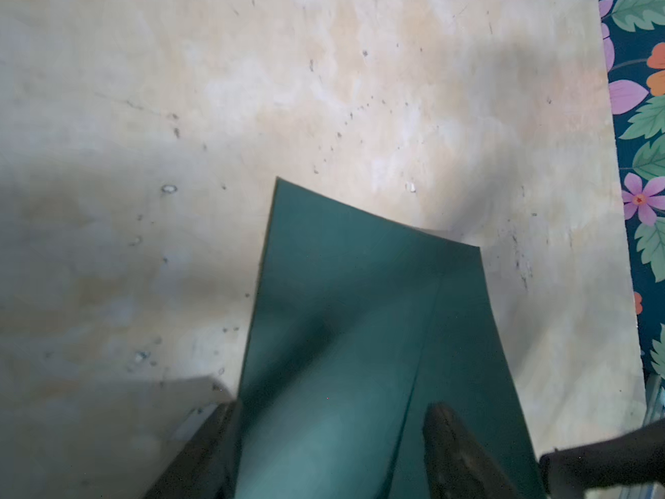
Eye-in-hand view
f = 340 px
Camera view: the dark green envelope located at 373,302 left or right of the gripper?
right
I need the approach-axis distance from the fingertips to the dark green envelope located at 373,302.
4.0 cm
